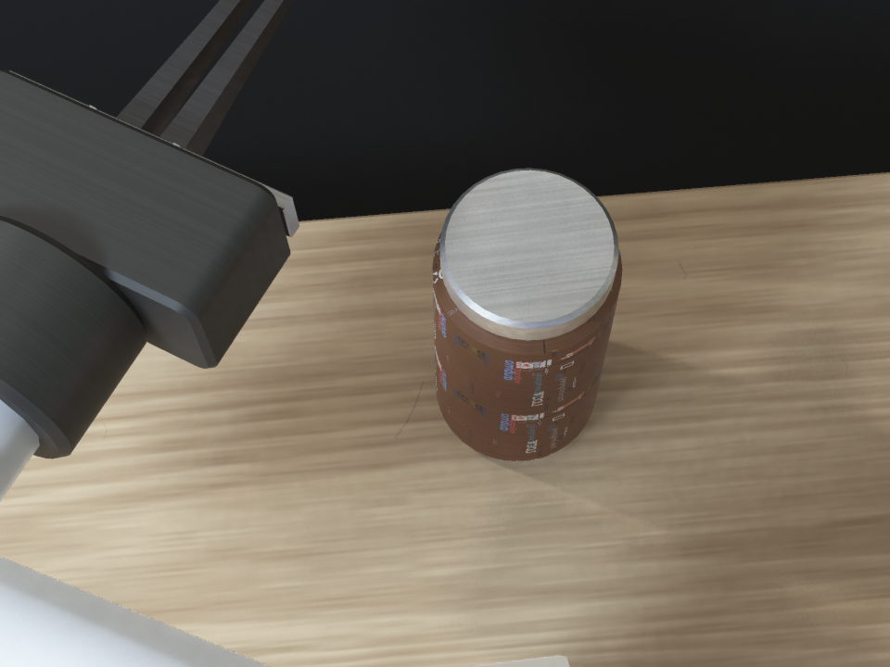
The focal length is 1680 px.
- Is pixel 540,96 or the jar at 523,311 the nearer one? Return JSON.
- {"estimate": "jar at 523,311"}
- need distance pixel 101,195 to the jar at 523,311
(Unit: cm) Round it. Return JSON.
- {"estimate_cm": 17}
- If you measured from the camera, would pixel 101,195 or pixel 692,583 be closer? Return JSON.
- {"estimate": "pixel 101,195"}
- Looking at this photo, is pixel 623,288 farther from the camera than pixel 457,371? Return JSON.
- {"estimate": true}
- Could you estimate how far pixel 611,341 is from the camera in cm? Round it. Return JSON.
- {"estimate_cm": 79}
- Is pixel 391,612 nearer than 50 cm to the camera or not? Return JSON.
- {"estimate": false}
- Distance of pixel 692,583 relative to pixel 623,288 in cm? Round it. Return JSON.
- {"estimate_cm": 15}
